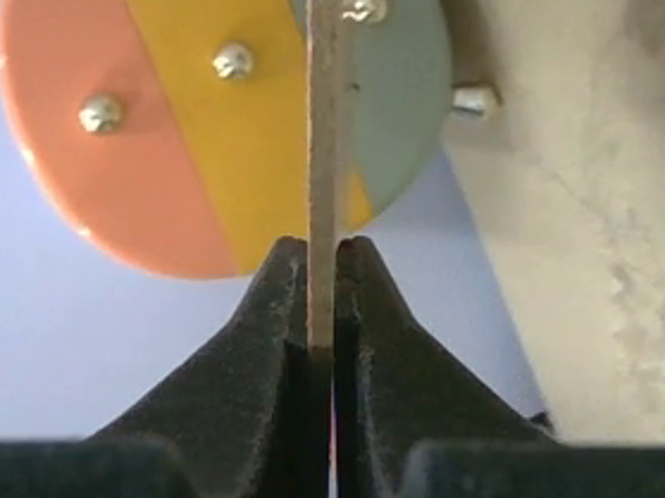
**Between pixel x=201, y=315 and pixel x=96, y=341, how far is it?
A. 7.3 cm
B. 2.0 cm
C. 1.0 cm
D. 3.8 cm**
A.

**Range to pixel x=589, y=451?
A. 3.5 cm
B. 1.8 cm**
A.

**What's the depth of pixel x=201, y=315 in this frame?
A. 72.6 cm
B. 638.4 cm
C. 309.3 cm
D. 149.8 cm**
A.

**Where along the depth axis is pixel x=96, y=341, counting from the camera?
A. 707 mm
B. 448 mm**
A.

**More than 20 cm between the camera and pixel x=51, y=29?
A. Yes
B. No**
A.

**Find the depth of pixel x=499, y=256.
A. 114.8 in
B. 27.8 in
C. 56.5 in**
B.

